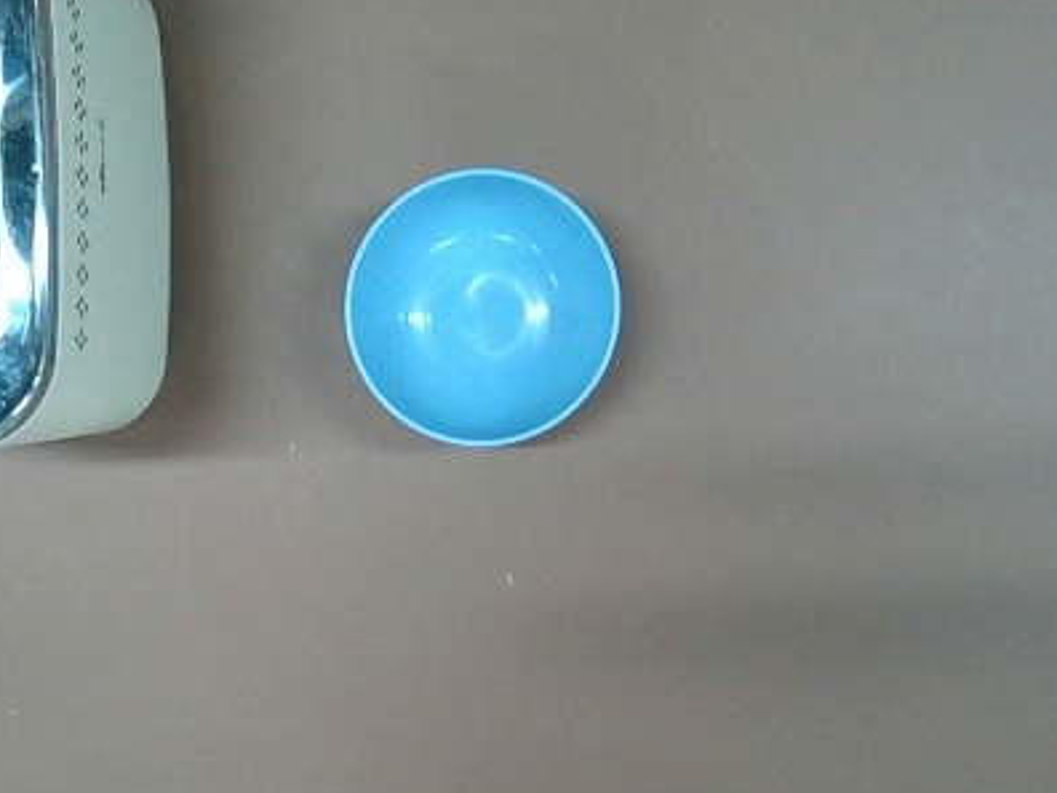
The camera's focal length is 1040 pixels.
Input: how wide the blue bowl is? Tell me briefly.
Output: 0.139 m or so.
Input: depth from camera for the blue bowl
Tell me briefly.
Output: Roughly 0.547 m.
